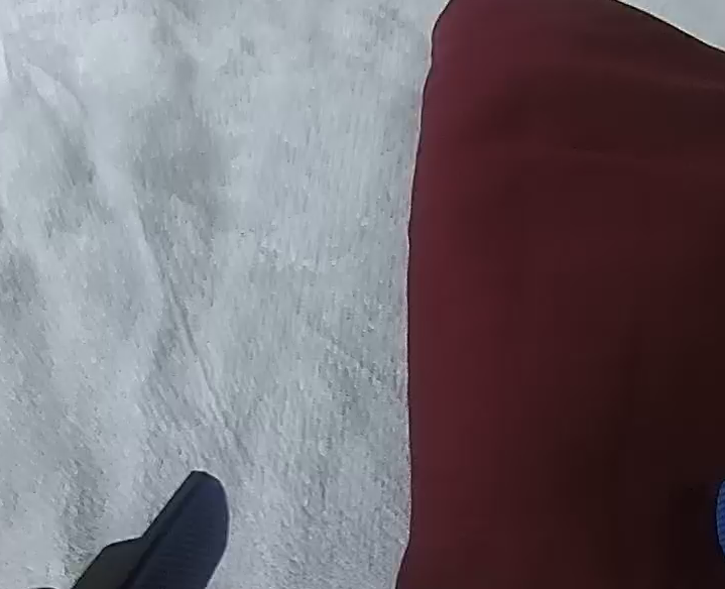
* **foreground pick, pixel column 232, row 225 vs pixel column 178, row 51:** Pixel column 232, row 225
* **pixel column 572, row 440 camera range:** 0.119 meters
* **pixel column 375, row 524 depth:** 0.157 meters
